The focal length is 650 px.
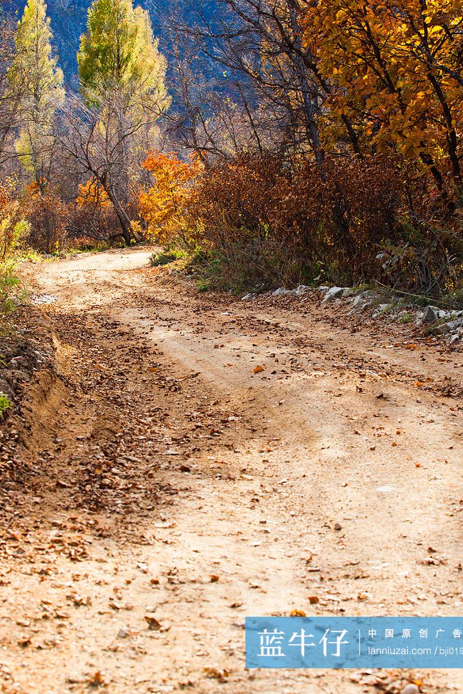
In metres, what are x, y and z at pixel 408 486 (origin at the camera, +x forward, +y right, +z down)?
(3.78, 1.02, 0.81)

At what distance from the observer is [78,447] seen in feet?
15.1

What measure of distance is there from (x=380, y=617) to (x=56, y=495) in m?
2.06

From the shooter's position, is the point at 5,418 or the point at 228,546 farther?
the point at 5,418

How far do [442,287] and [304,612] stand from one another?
6075 millimetres

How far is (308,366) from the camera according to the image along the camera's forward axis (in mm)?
6316

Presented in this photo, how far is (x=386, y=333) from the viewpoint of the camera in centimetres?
748

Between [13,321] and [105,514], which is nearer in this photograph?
[105,514]

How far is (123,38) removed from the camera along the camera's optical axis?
3746 centimetres

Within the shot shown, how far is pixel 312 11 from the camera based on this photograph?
8142mm

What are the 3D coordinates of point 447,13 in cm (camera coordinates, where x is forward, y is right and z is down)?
(732, 245, -378)

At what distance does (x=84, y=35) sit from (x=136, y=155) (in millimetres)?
11345

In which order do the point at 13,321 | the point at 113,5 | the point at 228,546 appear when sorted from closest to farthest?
the point at 228,546, the point at 13,321, the point at 113,5

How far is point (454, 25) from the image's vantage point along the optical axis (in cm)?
739

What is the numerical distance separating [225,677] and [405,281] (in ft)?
22.9

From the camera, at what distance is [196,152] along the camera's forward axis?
692 inches

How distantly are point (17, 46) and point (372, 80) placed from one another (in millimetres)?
9040

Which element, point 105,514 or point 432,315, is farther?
point 432,315

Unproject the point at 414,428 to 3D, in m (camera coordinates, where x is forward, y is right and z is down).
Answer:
(4.59, 1.29, 0.57)

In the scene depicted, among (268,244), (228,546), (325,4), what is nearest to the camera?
(228,546)

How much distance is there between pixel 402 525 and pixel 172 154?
18.4 metres

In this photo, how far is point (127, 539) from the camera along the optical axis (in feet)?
11.2

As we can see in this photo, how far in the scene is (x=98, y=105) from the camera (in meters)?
33.7
